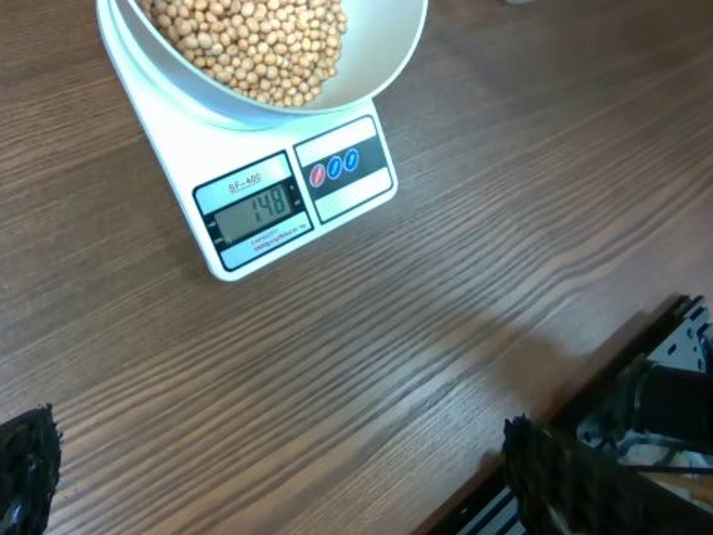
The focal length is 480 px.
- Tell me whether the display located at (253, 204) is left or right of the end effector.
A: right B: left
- B
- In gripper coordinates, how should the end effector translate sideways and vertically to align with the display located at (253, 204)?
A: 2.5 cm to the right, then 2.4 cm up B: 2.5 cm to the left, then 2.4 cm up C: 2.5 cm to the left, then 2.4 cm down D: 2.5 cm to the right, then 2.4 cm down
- C
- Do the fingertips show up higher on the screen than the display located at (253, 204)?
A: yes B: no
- B
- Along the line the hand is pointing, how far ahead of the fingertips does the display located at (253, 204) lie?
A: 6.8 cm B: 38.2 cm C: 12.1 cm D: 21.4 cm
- D
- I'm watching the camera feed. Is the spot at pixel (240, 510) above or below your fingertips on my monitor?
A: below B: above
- A
